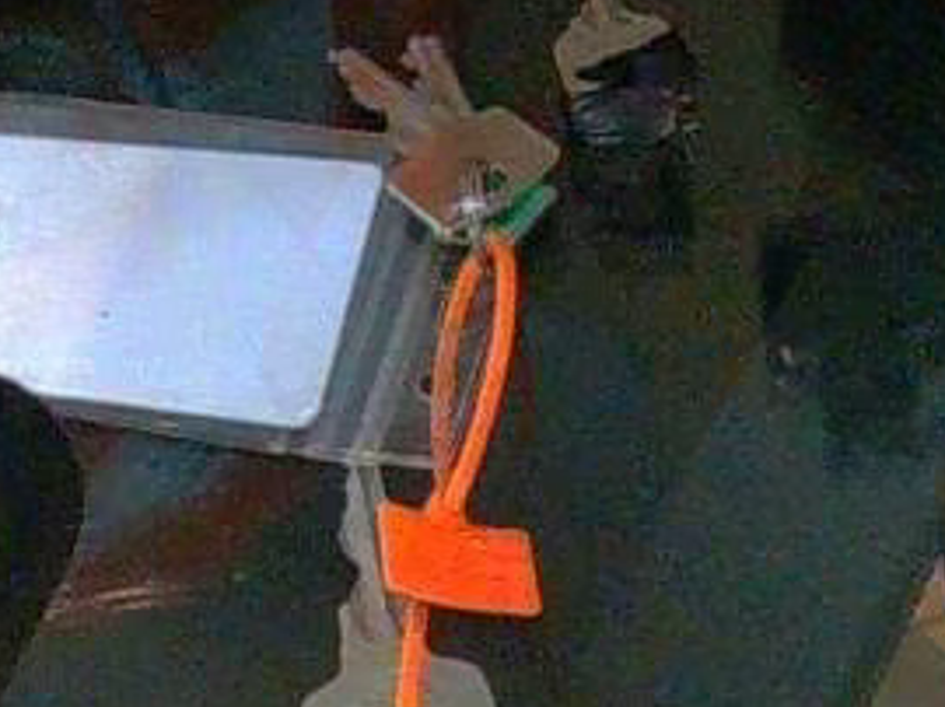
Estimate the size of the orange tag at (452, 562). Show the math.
Physical size: about 2.3 cm
Edge pixels: (383, 548), (537, 580)
Apparent size = sqrt((537 - 383)^2 + (580 - 548)^2) = 157 px
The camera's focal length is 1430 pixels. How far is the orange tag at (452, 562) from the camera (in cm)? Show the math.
Depth = focal length * physical size / apparent size = 1430 * 2.3 / 157 = 20.9 cm
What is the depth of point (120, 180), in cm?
25.9
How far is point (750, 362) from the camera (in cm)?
22.6
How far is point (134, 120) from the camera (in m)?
0.27
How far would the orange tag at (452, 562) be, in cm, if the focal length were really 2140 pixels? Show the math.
Depth = focal length * physical size / apparent size = 2140 * 2.3 / 157 = 31.4 cm
